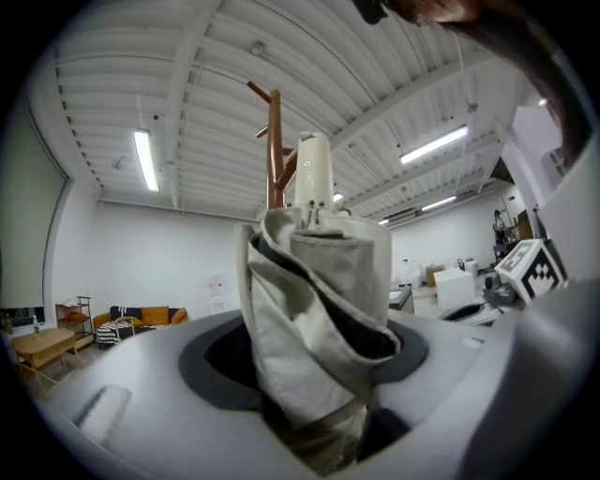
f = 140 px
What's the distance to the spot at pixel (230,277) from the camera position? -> 285.0 cm
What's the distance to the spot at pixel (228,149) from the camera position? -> 162.0 cm
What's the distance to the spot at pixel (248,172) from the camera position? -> 215.5 cm
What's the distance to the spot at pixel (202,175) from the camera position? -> 195.6 cm
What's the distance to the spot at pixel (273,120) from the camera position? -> 26.9 cm
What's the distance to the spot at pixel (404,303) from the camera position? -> 123.1 cm
